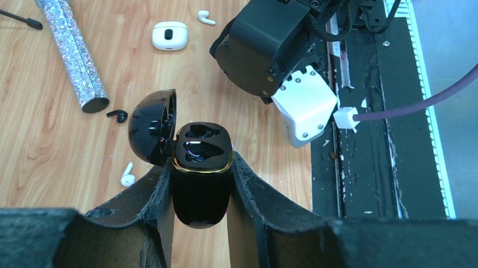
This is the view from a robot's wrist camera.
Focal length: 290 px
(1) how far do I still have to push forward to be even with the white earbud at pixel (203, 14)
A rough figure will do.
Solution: The white earbud at pixel (203, 14): 34 centimeters.
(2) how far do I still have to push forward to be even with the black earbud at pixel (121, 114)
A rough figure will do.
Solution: The black earbud at pixel (121, 114): 18 centimeters.
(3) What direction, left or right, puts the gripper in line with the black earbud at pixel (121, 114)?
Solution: My answer: left.
